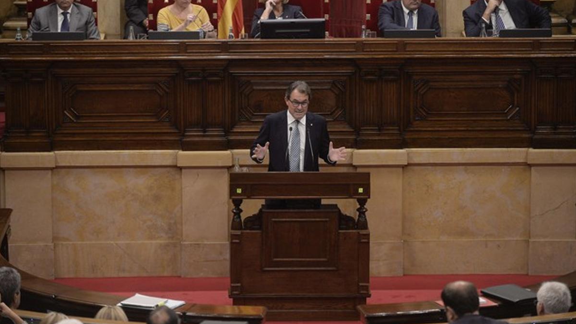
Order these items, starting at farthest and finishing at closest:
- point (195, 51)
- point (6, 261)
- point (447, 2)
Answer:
point (447, 2), point (195, 51), point (6, 261)

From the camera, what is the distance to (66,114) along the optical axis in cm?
1884

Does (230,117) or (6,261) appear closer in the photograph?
(6,261)

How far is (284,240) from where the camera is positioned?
1594 centimetres

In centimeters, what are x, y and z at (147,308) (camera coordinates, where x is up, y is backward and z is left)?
(-88, -1334, 84)

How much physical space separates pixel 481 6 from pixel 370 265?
10.5 feet

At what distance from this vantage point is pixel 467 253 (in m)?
19.0

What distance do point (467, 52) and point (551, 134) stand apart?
1018 mm

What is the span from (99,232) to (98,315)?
24.6 feet

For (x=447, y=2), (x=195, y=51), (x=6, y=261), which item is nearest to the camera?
(x=6, y=261)

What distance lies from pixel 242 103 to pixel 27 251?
2.21 meters

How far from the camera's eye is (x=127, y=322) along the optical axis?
11.2 metres

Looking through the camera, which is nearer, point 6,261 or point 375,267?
point 6,261

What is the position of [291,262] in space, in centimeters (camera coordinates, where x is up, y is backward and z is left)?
(-72, -1599, -3)

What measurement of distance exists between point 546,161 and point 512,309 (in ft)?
18.1

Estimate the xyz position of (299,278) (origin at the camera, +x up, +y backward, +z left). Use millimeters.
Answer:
(-844, -16031, -80)

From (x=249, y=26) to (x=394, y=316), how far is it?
31.9 ft

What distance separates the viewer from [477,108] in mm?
19015

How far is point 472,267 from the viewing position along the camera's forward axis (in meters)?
19.1

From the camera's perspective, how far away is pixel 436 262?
19.0 metres

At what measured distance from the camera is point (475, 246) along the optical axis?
749 inches

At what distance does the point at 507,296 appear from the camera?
1347cm

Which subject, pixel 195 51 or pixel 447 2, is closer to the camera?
pixel 195 51
